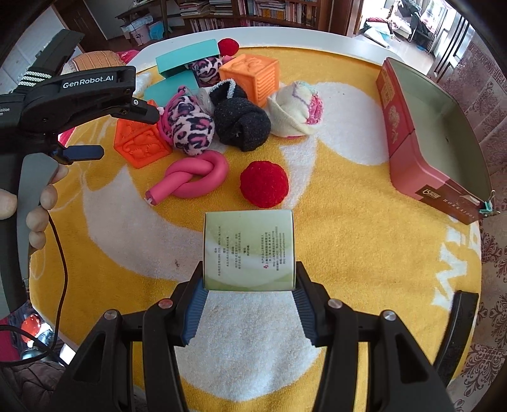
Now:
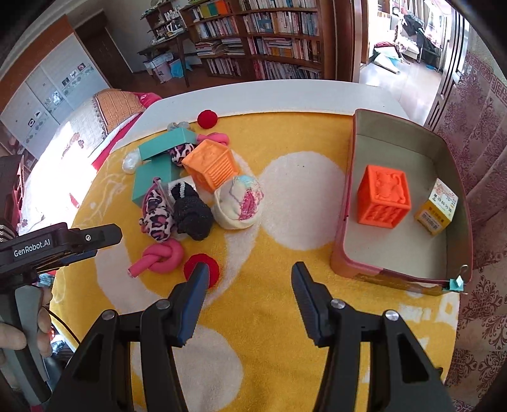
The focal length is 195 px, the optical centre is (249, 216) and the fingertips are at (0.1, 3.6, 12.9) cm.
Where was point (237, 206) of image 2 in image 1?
[305, 108]
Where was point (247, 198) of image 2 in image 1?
[314, 102]
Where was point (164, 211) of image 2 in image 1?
[205, 114]
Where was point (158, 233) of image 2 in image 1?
[199, 138]
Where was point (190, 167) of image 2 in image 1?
[234, 72]
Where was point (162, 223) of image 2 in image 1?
[205, 126]
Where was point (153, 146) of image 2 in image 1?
[177, 58]
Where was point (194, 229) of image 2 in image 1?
[251, 131]
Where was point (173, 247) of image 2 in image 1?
[213, 161]
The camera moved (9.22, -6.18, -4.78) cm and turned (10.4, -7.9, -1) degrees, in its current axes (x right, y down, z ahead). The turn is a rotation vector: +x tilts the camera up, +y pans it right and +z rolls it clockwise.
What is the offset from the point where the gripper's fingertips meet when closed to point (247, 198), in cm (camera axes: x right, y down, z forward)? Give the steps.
Match in image 1: (314, 102)
Lens distortion: too large to triangulate
Estimated depth ≈ 21.8 cm
Right of the camera = (x − centre x) × depth / focal length = (247 − 249) × 21.8 / 195 = -0.2 cm
Down from the camera = (y − centre y) × depth / focal length = (198 − 216) × 21.8 / 195 = -2.0 cm
Offset = (right, down, depth) − fingertips = (-0.2, -2.0, 21.8) − (0.1, 3.6, 12.9) = (-0.3, -5.6, 8.9) cm
If I closed now, would that point be between the fingertips? no
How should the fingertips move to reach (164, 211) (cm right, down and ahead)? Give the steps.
Match in image 1: (205, 114)
Lens distortion: significant, but it mostly cancels in the depth
Without the rotation = (205, 114) rotated by (-10.4, 7.9, 1) degrees = (236, 157)
Disparity in x = 236 − 164 = 72 px
Pixels from centre = 236 − 249 = -13 px
Depth = (focal length × move right − pixels from centre × move ahead) / disparity = (195 × 9.22 − (-13) × (-4.78)) / 72 = (1797.9 − 62.14) / 72 = 1735.76 / 72 = 24.1 cm
Right of the camera ≈ -11.3 cm
Down from the camera ≈ -0.6 cm
Offset = (right, down, depth) − fingertips = (-11.3, -0.6, 24.1) − (0.1, 3.6, 12.9) = (-11.4, -4.2, 11.2) cm
If I closed now, would that point be between the fingertips? no
